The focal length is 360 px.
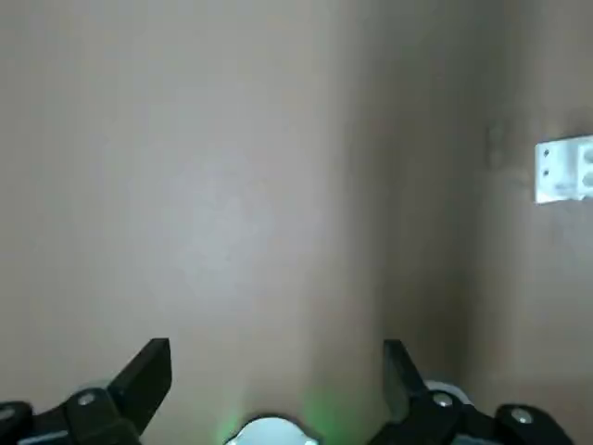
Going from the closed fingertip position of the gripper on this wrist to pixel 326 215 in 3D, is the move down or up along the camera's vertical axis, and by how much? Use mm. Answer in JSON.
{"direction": "up", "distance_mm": 71}

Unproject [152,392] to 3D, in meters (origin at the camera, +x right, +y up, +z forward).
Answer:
(-0.051, -0.057, 0.124)

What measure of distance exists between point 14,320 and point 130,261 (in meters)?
0.249

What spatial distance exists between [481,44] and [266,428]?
30.32 inches

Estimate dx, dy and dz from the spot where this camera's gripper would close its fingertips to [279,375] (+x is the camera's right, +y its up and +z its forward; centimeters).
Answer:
(-2.8, -23.2, 52.7)

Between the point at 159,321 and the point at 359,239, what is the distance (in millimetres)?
390

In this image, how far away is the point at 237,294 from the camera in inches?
25.29

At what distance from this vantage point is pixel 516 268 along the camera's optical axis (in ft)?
2.102

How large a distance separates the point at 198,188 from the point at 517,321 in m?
0.626

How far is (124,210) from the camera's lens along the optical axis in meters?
0.603

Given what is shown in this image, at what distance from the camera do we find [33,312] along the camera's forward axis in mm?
644

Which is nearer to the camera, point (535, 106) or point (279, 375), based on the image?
point (535, 106)

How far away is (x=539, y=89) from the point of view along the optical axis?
0.569m

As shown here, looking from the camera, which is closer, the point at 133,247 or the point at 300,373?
the point at 133,247

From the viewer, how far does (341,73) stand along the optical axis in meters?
0.557

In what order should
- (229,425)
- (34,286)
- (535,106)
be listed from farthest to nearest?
1. (229,425)
2. (34,286)
3. (535,106)

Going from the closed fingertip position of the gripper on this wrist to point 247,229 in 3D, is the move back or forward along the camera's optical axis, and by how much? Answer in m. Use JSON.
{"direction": "forward", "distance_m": 0.458}

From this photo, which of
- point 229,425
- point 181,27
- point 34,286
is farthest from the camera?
point 229,425

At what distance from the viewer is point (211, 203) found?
602 mm

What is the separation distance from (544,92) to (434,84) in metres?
0.180

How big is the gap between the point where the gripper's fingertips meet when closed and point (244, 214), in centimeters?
46.5

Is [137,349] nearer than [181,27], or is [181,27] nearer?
[181,27]

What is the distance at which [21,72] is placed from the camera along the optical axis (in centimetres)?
54.8

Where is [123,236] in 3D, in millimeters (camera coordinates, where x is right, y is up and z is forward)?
(-299, -16, 613)

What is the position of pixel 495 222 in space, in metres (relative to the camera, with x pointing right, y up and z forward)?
(0.342, 0.008, 0.621)

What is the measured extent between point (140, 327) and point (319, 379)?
0.348m

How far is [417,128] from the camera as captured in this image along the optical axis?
0.580m
